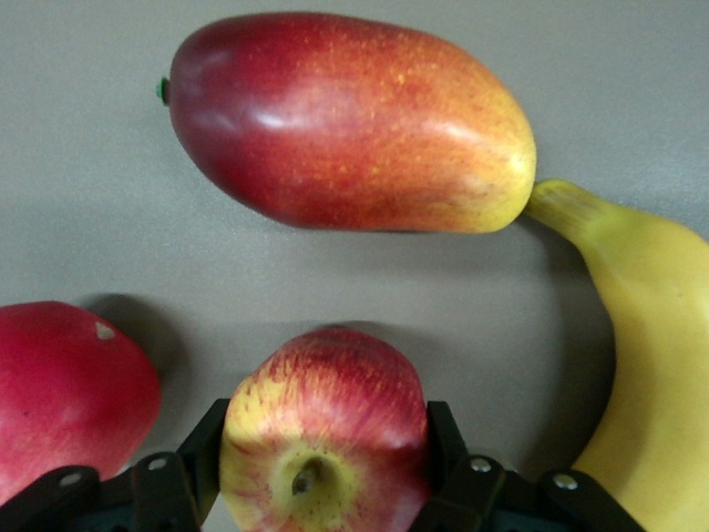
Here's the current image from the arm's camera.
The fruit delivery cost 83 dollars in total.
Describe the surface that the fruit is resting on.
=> The fruit is resting on a plain, smooth grey surface.
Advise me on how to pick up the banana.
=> Grip it gently around the middle.
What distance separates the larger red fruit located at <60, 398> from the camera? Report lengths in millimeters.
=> 131 mm
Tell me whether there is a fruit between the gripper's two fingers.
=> Yes, there is a red and yellow apple between the gripper's fingers.
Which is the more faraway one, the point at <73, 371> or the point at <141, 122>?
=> The point at <141, 122>
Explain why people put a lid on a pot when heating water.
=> A lid keeps the heat in, so the water boils faster.
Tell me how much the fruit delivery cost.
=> 83 dollars
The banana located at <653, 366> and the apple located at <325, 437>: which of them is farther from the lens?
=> The banana
